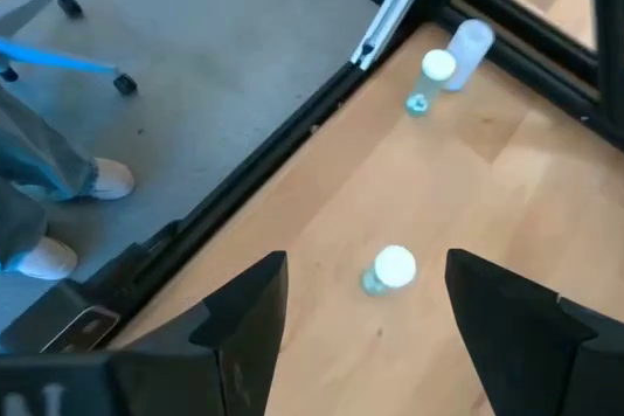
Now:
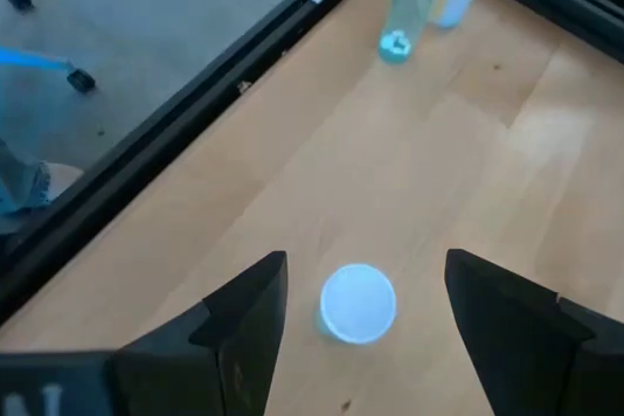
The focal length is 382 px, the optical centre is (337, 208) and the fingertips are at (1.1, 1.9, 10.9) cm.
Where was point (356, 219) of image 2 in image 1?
[388, 223]
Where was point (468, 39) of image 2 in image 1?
[468, 98]
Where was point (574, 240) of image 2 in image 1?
[532, 243]
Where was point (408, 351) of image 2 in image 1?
[419, 302]
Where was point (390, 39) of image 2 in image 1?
[414, 100]
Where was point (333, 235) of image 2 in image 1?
[373, 234]
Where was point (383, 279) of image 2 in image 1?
[411, 255]
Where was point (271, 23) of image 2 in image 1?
[332, 85]
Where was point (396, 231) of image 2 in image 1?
[414, 232]
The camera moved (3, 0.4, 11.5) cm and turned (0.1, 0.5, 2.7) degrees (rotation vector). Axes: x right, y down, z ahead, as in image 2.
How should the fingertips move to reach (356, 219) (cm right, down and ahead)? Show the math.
Match in image 1: (388, 223)
Lens distortion: small
Without the rotation = (388, 223) rotated by (-0.1, -0.5, -2.7) degrees = (385, 221)
Disparity in x = 385 - 356 = 29 px
Pixels from centre = 385 - 337 = 48 px
Depth = (focal length * move right - pixels from centre * move ahead) / disparity = (382 * 3 - 48 * 11.5) / 29 = (1146 - 552) / 29 = 594 / 29 = 20.5 cm
Right of the camera = (x - centre x) * depth / focal length = (356 - 337) * 20.5 / 382 = 1.0 cm
Down from the camera = (y - centre y) * depth / focal length = (219 - 208) * 20.5 / 382 = 0.6 cm
Offset = (right, down, depth) - fingertips = (1.0, 0.6, 20.5) - (1.1, 1.9, 10.9) = (-0.1, -1.3, 9.6) cm
Is that point where the fingertips would close? no
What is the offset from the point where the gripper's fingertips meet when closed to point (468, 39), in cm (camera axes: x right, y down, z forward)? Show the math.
Match in image 1: (468, 98)
Lens distortion: small
Without the rotation = (468, 98) rotated by (-0.1, -0.5, -2.7) degrees = (459, 93)
Disparity in y = 93 - 39 = 54 px
Pixels from centre = 93 - 208 = -115 px
Depth = (focal length * move down - pixels from centre * move ahead) / disparity = (382 * 0.4 - (-115) * 11.5) / 54 = (152.8 - (-1322.5)) / 54 = 1475.3 / 54 = 27.3 cm
Right of the camera ~ 9.4 cm
Down from the camera ~ -12.2 cm
Offset = (right, down, depth) - fingertips = (9.4, -12.2, 27.3) - (1.1, 1.9, 10.9) = (8.3, -14.1, 16.4) cm
Is that point where the fingertips would close? no
